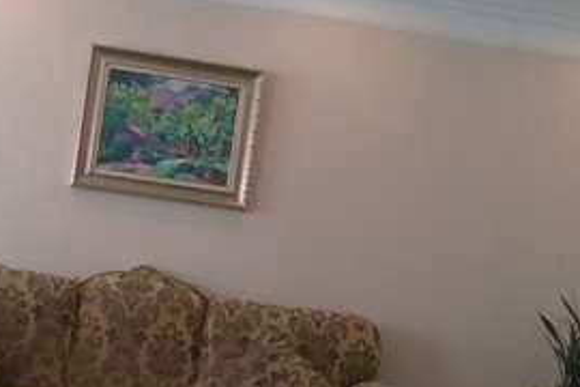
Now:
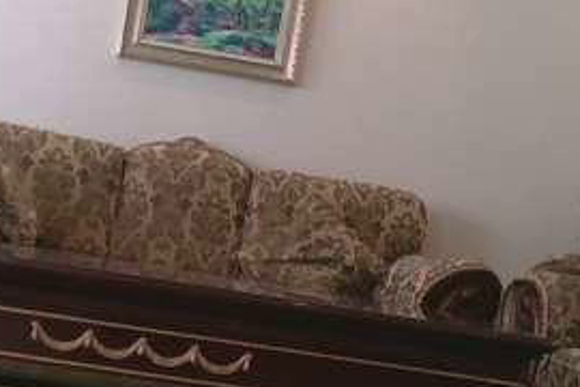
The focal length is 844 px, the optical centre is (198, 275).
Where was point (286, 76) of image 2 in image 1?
[238, 202]
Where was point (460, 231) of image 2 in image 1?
[415, 349]
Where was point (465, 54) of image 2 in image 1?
[412, 177]
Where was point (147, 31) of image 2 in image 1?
[99, 161]
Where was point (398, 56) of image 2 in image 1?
[347, 180]
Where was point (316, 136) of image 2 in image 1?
[270, 260]
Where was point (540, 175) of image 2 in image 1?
[490, 292]
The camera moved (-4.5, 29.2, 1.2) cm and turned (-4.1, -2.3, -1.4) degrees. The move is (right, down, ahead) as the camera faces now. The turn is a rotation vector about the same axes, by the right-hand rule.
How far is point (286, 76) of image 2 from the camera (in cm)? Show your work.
In image 1: (238, 202)
Lens distortion: small
Corrected for the turn = (238, 202) rotated by (4.1, 2.3, 1.4) degrees = (275, 142)
Parallax in y = 142 − 76 = 66 px
Pixels from centre = 142 − 275 = -133 px
Depth = (focal length × move down − pixels from centre × move ahead) / parallax = (844 × 29.2 − (-133) × 1.2) / 66 = (24644.8 − (-159.6)) / 66 = 24804.4 / 66 = 375.8 cm
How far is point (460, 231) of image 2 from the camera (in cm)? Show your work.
In image 1: (415, 349)
Lens distortion: small
Corrected for the turn = (415, 349) rotated by (4.1, 2.3, 1.4) degrees = (449, 295)
Parallax in y = 295 − 231 = 64 px
Pixels from centre = 295 − 275 = 20 px
Depth = (focal length × move down − pixels from centre × move ahead) / parallax = (844 × 29.2 − 20 × 1.2) / 64 = (24644.8 − 24) / 64 = 24620.8 / 64 = 384.7 cm
